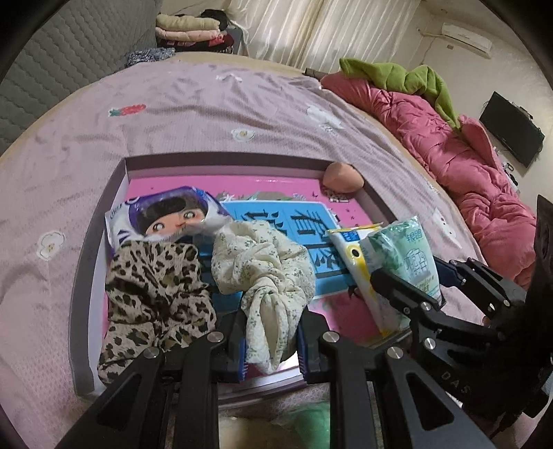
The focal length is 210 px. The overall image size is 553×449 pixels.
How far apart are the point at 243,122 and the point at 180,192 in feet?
0.753

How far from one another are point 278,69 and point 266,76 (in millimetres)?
430

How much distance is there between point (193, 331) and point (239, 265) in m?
0.044

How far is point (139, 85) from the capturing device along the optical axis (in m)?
0.338

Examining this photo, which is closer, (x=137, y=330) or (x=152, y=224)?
(x=137, y=330)

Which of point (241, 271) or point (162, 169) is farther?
point (162, 169)

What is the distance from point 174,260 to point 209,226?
0.133 feet

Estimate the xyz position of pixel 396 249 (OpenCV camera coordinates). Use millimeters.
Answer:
(86, 6, 132)

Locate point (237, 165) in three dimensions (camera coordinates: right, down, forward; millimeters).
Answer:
(-42, -88, 231)

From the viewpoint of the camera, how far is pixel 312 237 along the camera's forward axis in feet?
0.676

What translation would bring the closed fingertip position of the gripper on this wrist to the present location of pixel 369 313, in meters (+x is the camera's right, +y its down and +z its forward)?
(0.084, 0.029, 0.036)

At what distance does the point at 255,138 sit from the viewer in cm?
29.2

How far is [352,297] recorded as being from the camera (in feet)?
0.566

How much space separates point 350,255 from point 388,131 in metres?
0.794

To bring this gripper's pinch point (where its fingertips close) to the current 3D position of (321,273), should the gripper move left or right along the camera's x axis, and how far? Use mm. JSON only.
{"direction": "right", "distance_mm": 42}

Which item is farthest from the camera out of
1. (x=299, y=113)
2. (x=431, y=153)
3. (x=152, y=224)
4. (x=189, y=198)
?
(x=431, y=153)

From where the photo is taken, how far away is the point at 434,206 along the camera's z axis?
1.191 ft

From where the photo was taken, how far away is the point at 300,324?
0.088 metres

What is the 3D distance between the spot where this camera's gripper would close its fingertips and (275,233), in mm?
40

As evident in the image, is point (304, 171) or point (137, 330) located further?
point (304, 171)

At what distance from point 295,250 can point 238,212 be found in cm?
9.1

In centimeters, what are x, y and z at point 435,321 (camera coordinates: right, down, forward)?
(8.9, 4.4, 8.6)

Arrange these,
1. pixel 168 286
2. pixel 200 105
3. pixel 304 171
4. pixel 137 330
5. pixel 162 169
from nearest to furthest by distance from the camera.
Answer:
1. pixel 137 330
2. pixel 168 286
3. pixel 162 169
4. pixel 304 171
5. pixel 200 105

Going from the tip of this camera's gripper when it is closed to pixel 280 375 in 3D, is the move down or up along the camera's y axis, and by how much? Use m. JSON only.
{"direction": "down", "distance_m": 0.055}

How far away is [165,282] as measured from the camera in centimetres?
10.5

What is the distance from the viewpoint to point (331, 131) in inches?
15.76

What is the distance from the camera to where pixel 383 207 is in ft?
0.776
